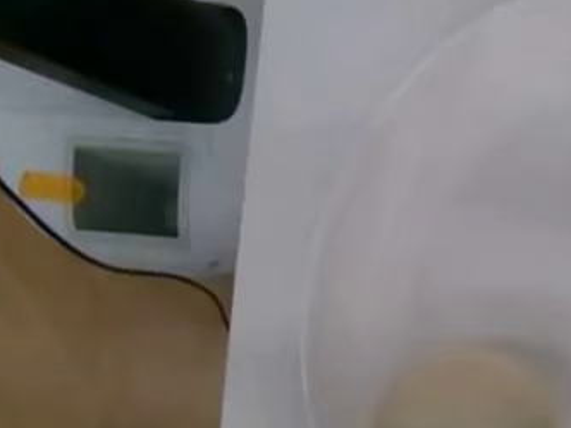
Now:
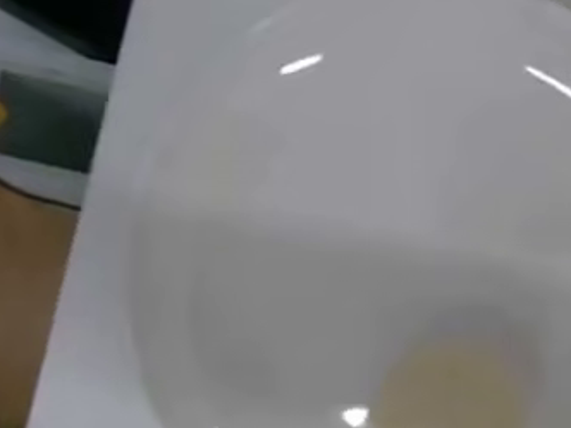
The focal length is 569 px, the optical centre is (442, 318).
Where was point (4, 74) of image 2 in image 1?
[78, 150]
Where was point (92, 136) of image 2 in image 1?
[169, 198]
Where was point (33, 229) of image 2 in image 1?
[118, 296]
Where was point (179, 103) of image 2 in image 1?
[331, 174]
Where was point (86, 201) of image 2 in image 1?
[241, 303]
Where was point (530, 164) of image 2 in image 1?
out of view
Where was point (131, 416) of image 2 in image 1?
out of view
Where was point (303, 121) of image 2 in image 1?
[483, 174]
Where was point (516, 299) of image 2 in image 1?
out of view
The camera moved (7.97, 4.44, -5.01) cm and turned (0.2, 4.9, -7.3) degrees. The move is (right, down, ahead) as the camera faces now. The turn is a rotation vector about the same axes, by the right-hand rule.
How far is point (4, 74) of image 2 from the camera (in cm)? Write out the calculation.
Same point in image 1: (78, 150)
Lens distortion: too large to triangulate
Depth by eye ≈ 79.7 cm
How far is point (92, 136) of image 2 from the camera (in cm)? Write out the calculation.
Same point in image 1: (169, 198)
Lens distortion: too large to triangulate
Depth by eye ≈ 80.5 cm
